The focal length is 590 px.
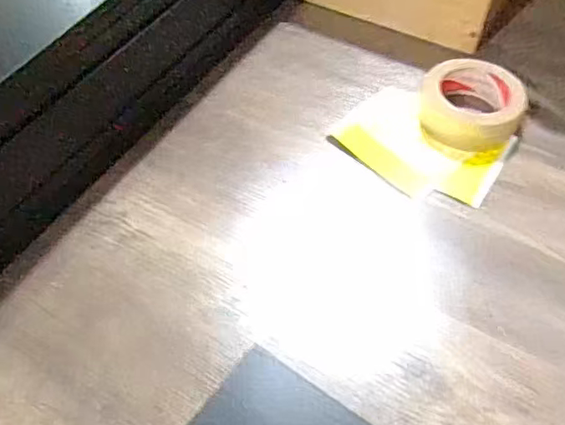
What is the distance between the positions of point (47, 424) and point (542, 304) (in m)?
0.428

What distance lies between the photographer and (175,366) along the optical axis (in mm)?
494

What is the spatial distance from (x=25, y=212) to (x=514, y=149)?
19.80 inches

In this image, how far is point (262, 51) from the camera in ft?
2.525

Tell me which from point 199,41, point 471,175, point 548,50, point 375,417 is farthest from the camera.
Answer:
point 548,50

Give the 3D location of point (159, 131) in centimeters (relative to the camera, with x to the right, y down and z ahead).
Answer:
(-14.0, -9.2, 66.7)

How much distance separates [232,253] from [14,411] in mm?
225

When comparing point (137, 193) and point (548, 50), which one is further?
point (548, 50)

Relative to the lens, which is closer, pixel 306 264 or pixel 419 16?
pixel 306 264

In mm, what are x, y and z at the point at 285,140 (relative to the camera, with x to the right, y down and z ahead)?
(3, -80, 657)

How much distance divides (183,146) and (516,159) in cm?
36.2

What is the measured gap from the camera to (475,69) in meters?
0.666

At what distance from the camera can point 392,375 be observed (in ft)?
1.597

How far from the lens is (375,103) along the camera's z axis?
2.255ft

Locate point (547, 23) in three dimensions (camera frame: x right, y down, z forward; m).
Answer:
(0.344, -0.245, 0.766)

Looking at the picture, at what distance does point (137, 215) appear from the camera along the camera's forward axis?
23.23 inches

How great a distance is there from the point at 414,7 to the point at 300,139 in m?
0.251

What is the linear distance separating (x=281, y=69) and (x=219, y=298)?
0.329 m

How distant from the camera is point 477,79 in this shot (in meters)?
0.680

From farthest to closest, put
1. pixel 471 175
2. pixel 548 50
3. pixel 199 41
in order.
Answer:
pixel 548 50 > pixel 199 41 > pixel 471 175

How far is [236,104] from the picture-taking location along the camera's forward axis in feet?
2.277

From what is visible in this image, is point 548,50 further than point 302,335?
Yes

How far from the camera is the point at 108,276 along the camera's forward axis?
0.546m
